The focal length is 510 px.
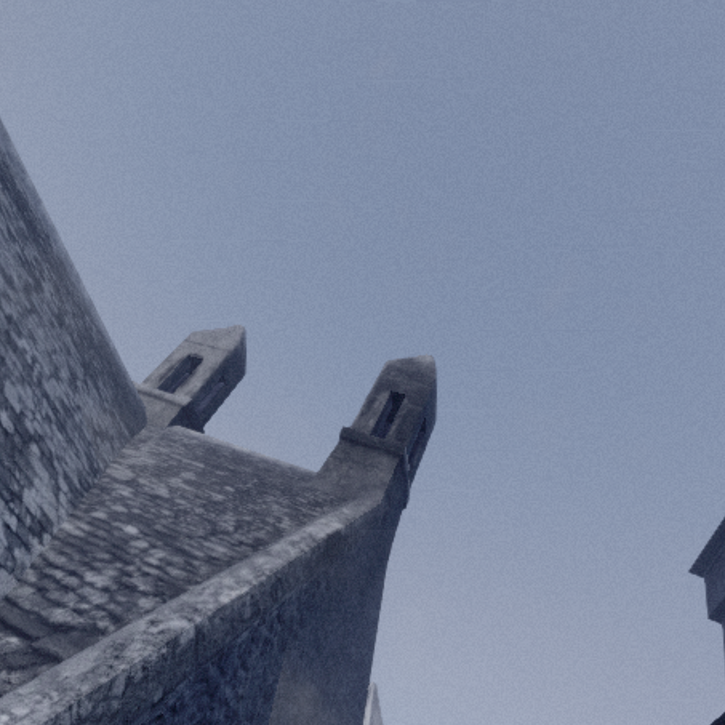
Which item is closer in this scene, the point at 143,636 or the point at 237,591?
the point at 143,636

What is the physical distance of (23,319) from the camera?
600 cm

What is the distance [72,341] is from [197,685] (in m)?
5.78

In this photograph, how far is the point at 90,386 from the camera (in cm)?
805

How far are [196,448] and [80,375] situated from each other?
129 inches

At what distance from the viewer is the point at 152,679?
3.47 meters

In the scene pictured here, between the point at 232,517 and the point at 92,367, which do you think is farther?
the point at 92,367

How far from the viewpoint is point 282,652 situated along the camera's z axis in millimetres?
5841

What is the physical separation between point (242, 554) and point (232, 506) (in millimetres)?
1582

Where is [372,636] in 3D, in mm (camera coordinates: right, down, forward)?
(110, 5078, 10229)

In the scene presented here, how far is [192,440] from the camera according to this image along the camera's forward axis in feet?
36.6

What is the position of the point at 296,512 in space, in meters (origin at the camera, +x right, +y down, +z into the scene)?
(-1.04, 2.23, 7.94)

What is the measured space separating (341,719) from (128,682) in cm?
732

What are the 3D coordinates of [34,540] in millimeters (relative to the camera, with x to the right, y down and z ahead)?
(-3094, 1646, 4748)

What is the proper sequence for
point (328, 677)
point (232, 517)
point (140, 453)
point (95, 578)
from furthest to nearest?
1. point (140, 453)
2. point (328, 677)
3. point (232, 517)
4. point (95, 578)

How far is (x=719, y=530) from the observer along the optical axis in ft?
53.8

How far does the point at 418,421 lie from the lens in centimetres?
1104

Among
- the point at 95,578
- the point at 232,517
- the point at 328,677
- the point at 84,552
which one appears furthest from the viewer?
the point at 328,677

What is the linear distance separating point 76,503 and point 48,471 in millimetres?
711

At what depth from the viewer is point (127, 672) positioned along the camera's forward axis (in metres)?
3.27

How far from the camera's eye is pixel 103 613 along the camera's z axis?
4163 mm

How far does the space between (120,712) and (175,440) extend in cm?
798
